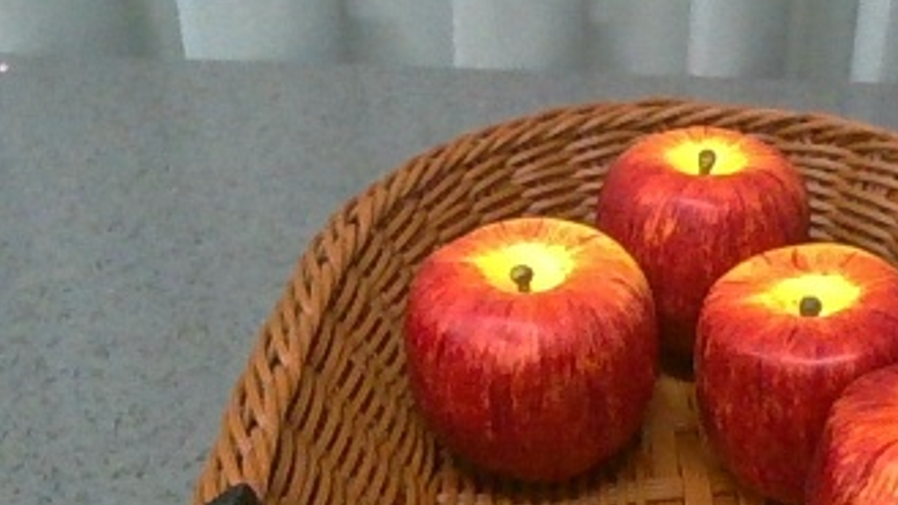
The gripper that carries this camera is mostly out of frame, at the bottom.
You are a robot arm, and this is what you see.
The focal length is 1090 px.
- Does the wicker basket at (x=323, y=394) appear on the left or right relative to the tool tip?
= left
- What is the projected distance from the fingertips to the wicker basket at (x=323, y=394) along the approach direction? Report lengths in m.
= 0.145
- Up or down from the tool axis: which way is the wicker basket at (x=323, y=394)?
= down
